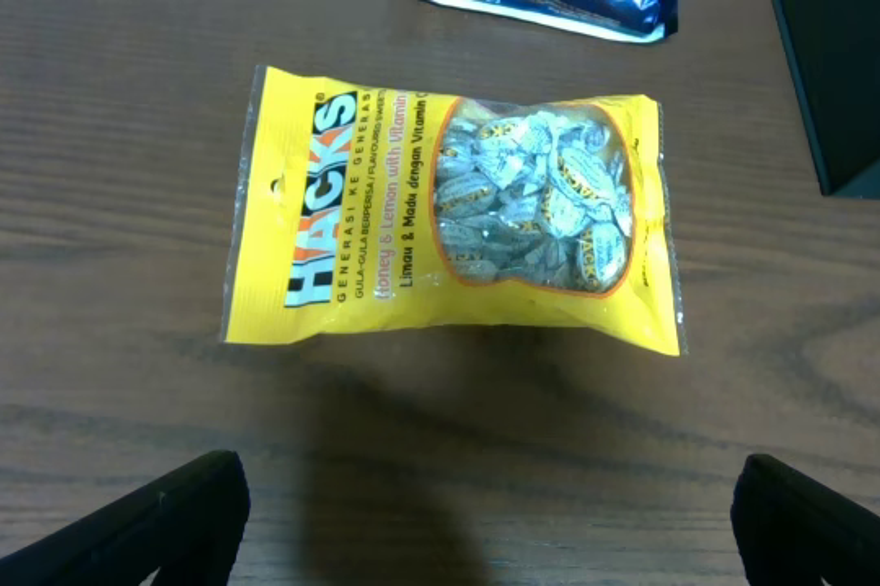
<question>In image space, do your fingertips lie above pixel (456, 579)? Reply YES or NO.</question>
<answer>YES.</answer>
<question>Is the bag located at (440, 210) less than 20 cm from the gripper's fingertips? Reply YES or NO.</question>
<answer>YES.</answer>
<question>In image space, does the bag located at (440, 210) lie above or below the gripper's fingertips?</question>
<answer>Above.</answer>
